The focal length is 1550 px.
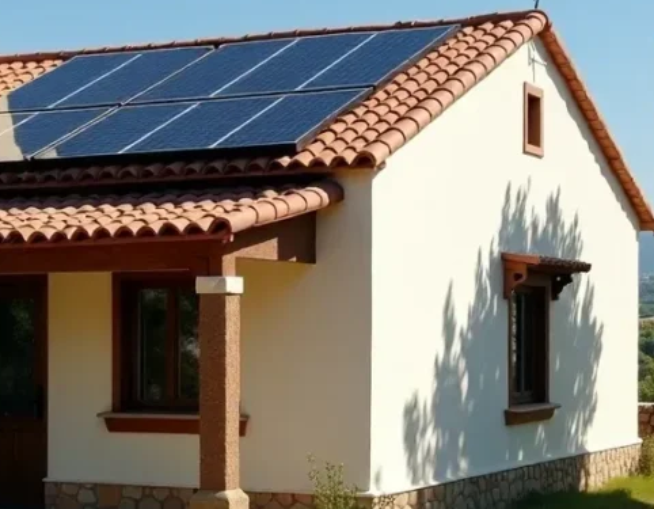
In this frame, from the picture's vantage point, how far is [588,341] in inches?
803

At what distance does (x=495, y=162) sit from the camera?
17426 millimetres

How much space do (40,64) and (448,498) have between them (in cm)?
820

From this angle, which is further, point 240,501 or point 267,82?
point 267,82

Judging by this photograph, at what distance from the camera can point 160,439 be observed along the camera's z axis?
1521 cm

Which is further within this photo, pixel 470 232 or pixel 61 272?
pixel 470 232

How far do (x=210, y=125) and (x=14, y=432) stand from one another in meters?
3.86

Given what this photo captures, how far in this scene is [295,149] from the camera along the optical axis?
14.7m

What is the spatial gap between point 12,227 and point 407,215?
3917 millimetres

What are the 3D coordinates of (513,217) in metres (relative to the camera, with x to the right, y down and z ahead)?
(2.14, -0.42, 17.97)

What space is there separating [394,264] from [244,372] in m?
1.79

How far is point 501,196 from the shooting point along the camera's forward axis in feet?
57.8

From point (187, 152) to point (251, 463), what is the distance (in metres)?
3.09

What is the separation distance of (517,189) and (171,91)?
4.15 metres

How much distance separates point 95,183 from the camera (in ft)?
50.9

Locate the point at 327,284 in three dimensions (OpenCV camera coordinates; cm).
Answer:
(0, 28, 1469)

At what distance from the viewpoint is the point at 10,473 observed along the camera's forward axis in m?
16.2

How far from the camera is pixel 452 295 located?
16344mm

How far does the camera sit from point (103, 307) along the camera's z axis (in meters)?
15.5

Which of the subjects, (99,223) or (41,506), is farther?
(41,506)

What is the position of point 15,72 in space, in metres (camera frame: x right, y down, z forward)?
(-4.06, -2.38, 20.10)
